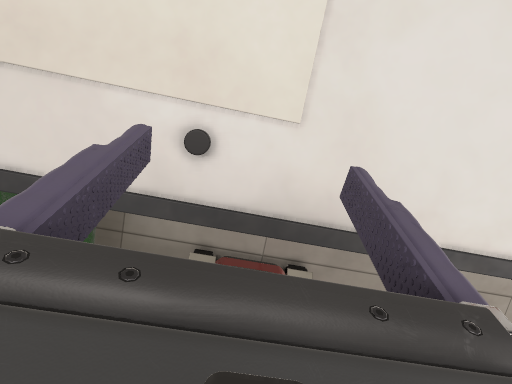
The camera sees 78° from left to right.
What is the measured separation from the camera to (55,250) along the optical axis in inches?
2.83

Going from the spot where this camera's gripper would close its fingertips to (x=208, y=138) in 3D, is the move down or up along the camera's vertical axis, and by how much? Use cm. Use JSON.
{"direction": "up", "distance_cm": 5.1}

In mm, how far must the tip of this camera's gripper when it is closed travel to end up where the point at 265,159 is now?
230

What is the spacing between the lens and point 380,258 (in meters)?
0.147

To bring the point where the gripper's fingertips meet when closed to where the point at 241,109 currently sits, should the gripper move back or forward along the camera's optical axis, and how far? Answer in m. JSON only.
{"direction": "forward", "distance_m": 0.209}

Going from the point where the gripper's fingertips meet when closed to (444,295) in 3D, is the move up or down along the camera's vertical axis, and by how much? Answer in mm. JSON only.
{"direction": "down", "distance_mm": 53}

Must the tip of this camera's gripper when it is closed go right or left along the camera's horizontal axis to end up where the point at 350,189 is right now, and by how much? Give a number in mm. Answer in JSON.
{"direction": "right", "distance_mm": 63}

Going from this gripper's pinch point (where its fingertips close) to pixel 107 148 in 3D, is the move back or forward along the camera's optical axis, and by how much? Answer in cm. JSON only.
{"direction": "back", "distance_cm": 5.6}

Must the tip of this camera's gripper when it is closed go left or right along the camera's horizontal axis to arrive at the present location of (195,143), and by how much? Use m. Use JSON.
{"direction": "left", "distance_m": 0.075}

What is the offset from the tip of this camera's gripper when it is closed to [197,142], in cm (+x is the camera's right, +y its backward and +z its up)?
(-7.3, -20.3, 4.6)

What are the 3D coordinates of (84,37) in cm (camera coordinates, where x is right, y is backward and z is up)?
(-21.1, -38.9, 19.0)

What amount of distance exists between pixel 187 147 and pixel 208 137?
0.030 metres

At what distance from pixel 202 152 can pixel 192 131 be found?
30mm

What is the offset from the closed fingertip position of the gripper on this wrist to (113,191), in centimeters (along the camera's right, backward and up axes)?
(-6.4, 5.7, -1.9)

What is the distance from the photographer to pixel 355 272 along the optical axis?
141.7 centimetres

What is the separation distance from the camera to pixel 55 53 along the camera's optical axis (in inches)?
15.38

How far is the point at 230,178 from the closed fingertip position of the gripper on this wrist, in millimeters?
234

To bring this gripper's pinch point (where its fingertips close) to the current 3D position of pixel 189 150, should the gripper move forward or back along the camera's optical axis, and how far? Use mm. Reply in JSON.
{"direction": "forward", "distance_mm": 205}

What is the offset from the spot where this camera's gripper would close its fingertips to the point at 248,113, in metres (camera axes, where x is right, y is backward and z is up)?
(-0.007, -0.214, 0.086)

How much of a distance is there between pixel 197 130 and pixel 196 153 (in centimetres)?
3.0
